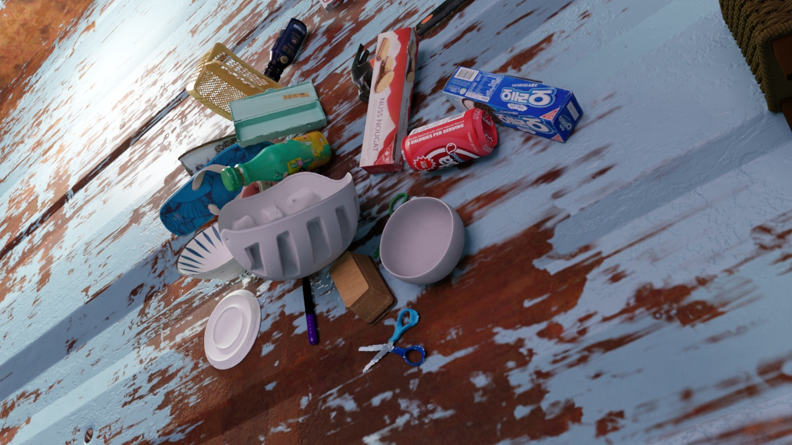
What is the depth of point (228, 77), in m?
1.210
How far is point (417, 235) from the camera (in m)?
0.823
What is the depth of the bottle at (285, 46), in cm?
134.5
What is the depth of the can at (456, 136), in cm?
90.3
